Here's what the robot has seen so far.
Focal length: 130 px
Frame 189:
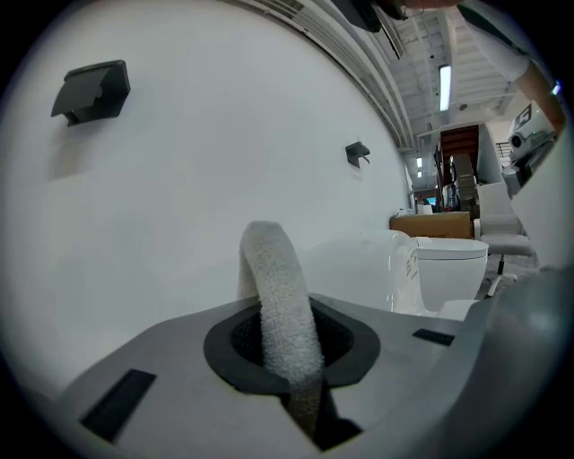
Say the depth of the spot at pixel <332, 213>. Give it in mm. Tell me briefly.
Close to 598 millimetres.

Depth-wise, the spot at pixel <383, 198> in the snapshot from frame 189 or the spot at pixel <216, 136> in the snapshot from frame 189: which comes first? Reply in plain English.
The spot at pixel <216, 136> in the snapshot from frame 189, it seems.

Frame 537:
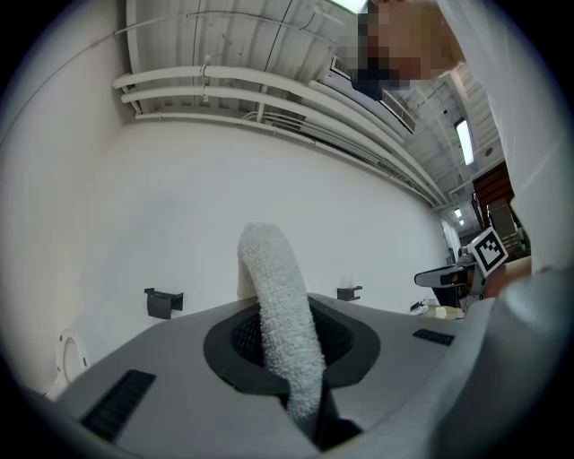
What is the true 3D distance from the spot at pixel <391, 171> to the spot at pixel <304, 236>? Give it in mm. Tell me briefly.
~2181 millimetres

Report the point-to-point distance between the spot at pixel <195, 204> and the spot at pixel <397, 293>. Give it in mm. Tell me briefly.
Somewhere around 2067 millimetres.

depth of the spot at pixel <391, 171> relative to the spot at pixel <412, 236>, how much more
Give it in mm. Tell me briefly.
It's 255 millimetres deeper.

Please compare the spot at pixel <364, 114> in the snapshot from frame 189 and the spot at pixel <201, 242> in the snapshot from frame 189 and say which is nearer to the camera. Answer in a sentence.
Pretty sure it's the spot at pixel <201, 242> in the snapshot from frame 189.

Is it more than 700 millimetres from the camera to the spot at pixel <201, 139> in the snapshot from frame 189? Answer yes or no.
no

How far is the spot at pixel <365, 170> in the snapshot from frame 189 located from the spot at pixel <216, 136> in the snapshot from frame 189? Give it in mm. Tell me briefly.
They're about 1040 millimetres apart.

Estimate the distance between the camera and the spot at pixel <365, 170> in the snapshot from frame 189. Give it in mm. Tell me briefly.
I'd say 929 millimetres.

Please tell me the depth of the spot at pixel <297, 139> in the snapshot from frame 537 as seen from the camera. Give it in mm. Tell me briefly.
Maybe 1433 millimetres.

